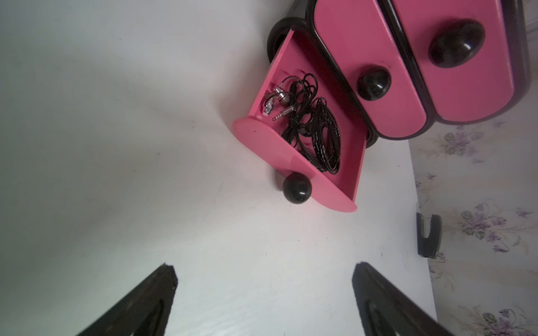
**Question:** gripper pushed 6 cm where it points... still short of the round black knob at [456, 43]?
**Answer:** yes

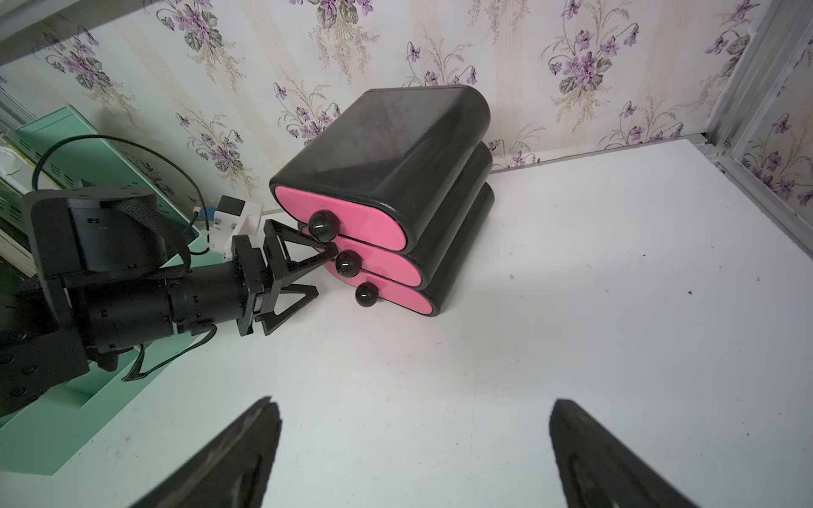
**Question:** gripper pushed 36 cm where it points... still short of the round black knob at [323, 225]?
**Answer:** no

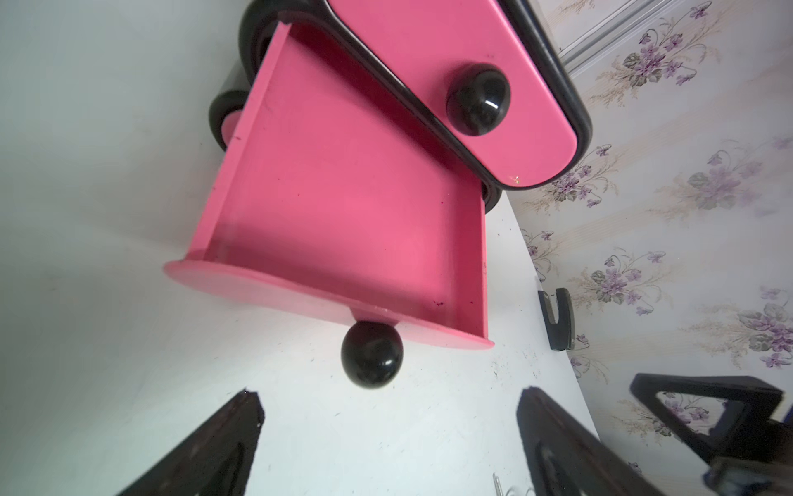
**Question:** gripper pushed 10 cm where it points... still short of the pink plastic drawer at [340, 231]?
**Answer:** no

